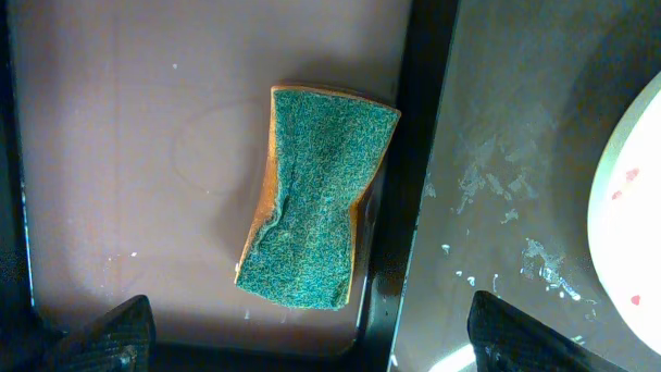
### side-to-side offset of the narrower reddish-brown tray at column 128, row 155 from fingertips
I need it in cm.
Left 8.9 centimeters.

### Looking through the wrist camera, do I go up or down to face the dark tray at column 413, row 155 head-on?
Up.

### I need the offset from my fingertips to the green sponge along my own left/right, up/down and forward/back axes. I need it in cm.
Right 0.1 centimeters, then up 0.4 centimeters, then forward 5.8 centimeters.

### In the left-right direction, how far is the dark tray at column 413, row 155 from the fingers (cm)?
Right 4.4 centimeters.

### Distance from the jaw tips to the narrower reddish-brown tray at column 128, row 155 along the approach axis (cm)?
8.8 centimeters.

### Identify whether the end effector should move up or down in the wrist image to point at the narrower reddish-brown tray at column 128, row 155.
Up.

